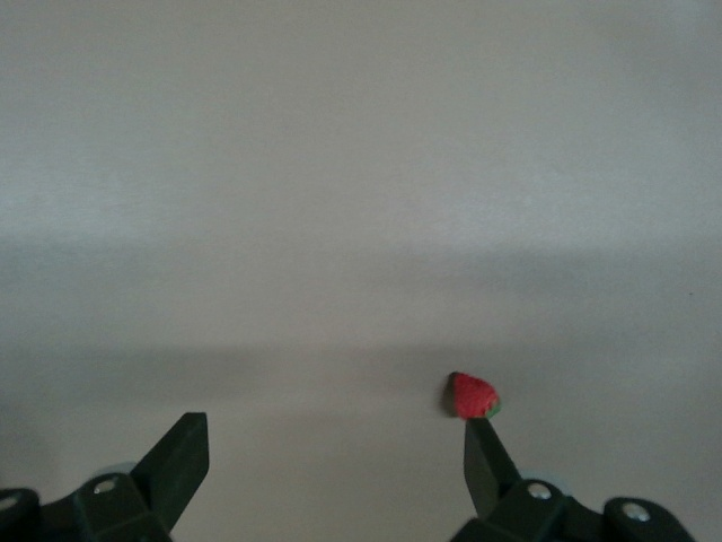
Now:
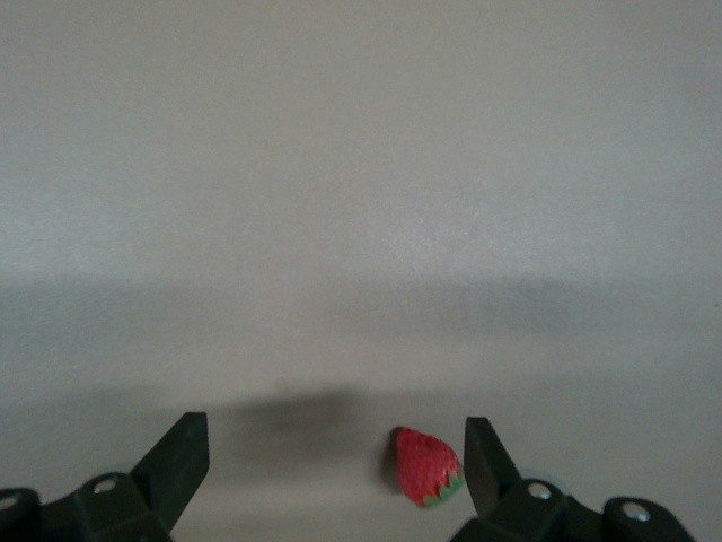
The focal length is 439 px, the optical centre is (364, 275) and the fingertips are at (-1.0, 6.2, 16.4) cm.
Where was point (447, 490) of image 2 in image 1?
[490, 412]
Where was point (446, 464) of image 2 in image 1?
[489, 396]
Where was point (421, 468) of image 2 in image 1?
[472, 398]
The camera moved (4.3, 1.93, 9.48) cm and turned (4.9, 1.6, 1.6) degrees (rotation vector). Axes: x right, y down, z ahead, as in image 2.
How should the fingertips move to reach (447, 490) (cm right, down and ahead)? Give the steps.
Match in image 1: (490, 412)
Lens distortion: small
With the camera's turn undone = (490, 412) rotated by (-4.9, -1.6, -1.6) degrees = (485, 450)
Disparity in y = 450 - 490 = -40 px
Pixels from centre = 450 - 275 = 175 px
Depth = (focal length · move down - pixels from centre · move ahead) / disparity = (439 · 1.93 - 175 · 9.48) / (-40) = (847.27 - 1659) / (-40) = -811.73 / (-40) = 20.3 cm
Right of the camera = (x - centre x) · depth / focal length = (447 - 364) · 20.3 / 439 = 3.8 cm
Down from the camera = (y - centre y) · depth / focal length = (490 - 275) · 20.3 / 439 = 9.9 cm
Offset = (right, down, depth) - fingertips = (3.8, 9.9, 20.3) - (-1.0, 6.2, 16.4) = (4.8, 3.7, 3.9) cm
Would the fingertips close on that exact spot? no
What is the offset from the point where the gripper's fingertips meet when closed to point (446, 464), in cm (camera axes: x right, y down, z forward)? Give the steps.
Match in image 1: (489, 396)
Lens distortion: small
With the camera's turn undone = (489, 396) rotated by (-4.9, -1.6, -1.6) degrees = (483, 433)
Disparity in x = 483 - 446 = 37 px
Pixels from centre = 483 - 364 = 119 px
Depth = (focal length · move right - pixels from centre · move ahead) / disparity = (439 · 4.3 - 119 · 9.48) / 37 = (1887.7 - 1128.12) / 37 = 759.58 / 37 = 20.5 cm
Right of the camera = (x - centre x) · depth / focal length = (446 - 364) · 20.5 / 439 = 3.8 cm
Down from the camera = (y - centre y) · depth / focal length = (464 - 275) · 20.5 / 439 = 8.8 cm
Offset = (right, down, depth) - fingertips = (3.8, 8.8, 20.5) - (-1.0, 6.2, 16.4) = (4.8, 2.6, 4.1) cm
Would the fingertips close on that exact spot? no
